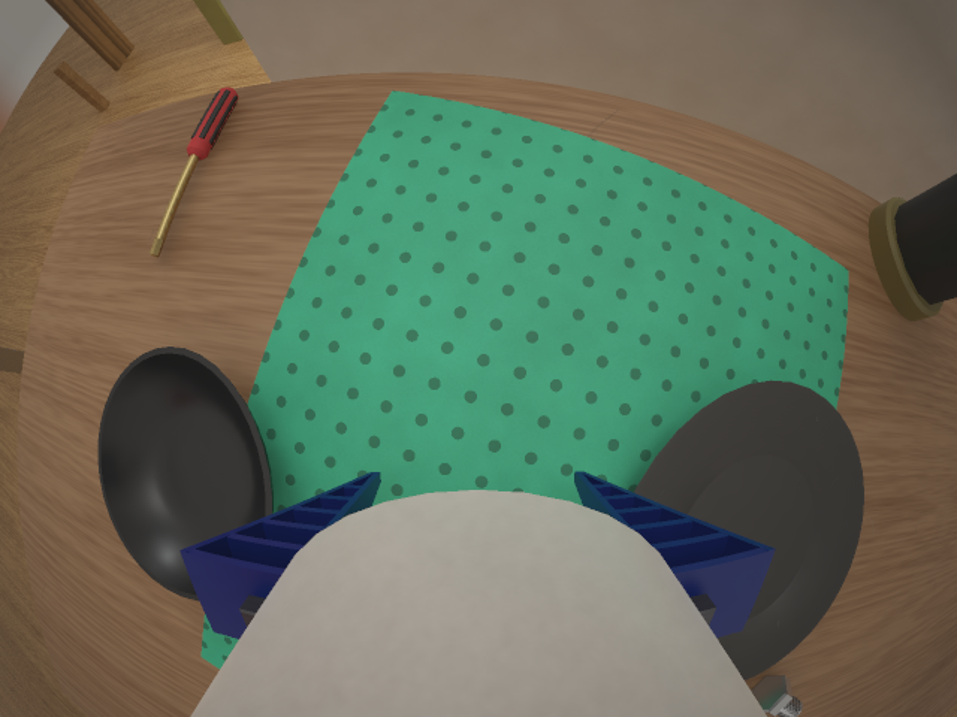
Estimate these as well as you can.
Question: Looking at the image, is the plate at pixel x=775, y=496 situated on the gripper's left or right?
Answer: Right, as far as I can tell.

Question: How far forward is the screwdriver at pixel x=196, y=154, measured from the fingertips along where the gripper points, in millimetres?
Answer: 59 millimetres forward.

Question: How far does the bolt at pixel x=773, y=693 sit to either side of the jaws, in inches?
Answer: Best guess: 6.6 inches right.

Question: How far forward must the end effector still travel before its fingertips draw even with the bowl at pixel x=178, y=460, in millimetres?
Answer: 17 millimetres from the fingertips.

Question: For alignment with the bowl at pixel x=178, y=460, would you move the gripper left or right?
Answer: That's left.

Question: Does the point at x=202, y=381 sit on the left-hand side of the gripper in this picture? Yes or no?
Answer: Yes

